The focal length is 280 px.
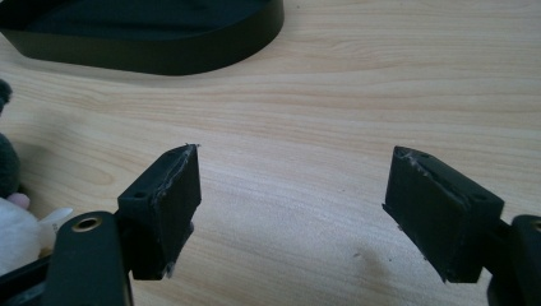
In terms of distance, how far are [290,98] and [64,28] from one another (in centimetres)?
27.5

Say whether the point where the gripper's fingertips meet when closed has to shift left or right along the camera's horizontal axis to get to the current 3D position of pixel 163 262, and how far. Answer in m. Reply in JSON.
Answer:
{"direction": "left", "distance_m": 0.036}

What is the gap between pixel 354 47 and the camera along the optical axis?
20.8 cm

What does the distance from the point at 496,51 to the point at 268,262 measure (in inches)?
8.00

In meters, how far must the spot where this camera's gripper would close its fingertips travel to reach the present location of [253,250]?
0.041

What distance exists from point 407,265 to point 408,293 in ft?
0.034

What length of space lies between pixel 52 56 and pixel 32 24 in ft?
0.355

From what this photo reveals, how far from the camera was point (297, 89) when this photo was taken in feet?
0.607

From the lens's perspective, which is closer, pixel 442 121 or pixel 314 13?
pixel 442 121

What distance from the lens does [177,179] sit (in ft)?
0.264

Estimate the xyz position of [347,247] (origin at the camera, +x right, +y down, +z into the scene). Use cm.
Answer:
(3.3, 4.0, 11.7)

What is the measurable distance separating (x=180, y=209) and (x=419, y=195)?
0.230ft

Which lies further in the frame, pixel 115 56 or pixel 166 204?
pixel 115 56

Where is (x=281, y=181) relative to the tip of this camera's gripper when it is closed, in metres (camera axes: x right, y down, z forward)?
(-0.003, 0.008, 0.030)

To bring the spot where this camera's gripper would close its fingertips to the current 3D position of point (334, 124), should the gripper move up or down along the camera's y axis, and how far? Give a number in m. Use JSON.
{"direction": "up", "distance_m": 0.023}

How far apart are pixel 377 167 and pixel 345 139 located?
2.4 cm

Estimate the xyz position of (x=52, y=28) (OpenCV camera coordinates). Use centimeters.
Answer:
(-23.2, -13.3, 29.5)

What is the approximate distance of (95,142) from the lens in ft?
0.583

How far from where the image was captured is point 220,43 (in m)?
0.197

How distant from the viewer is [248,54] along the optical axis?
0.215 metres

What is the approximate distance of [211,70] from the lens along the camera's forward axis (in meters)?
0.211

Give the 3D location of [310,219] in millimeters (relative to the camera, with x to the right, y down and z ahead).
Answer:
(19, 31, 127)

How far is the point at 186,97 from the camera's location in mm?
195

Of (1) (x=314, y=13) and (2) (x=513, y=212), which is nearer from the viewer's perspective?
(2) (x=513, y=212)

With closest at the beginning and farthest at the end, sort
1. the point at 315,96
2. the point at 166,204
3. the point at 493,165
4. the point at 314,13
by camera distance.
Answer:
the point at 166,204, the point at 493,165, the point at 315,96, the point at 314,13

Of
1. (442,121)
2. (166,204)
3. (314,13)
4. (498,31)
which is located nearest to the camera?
(166,204)

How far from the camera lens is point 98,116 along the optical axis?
19.4 centimetres
